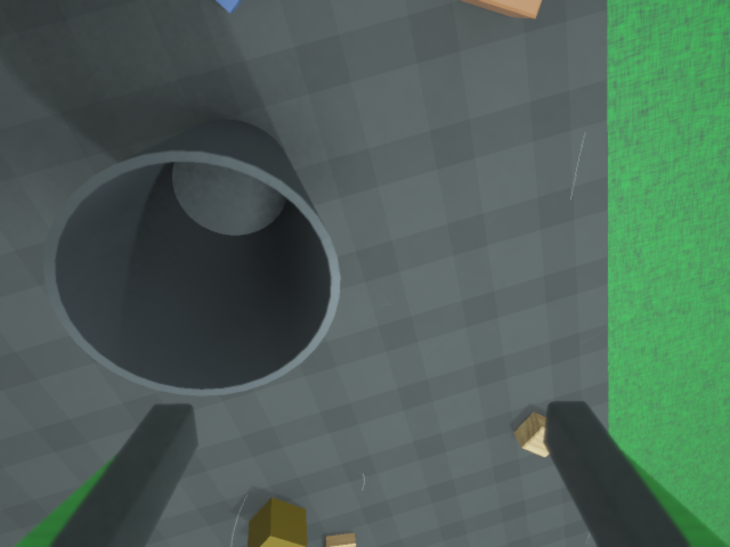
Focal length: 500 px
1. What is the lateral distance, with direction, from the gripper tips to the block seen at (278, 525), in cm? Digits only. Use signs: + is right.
-6.8
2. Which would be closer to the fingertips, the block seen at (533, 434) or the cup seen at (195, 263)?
cup
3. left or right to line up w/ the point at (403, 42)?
right
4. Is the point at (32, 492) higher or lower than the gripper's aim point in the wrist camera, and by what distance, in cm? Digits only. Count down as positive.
18.1
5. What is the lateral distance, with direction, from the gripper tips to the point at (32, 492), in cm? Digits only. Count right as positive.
-22.6
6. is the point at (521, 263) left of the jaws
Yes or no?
No
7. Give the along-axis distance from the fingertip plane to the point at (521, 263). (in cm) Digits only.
20.9
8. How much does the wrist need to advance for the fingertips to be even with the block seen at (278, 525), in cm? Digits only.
19.8
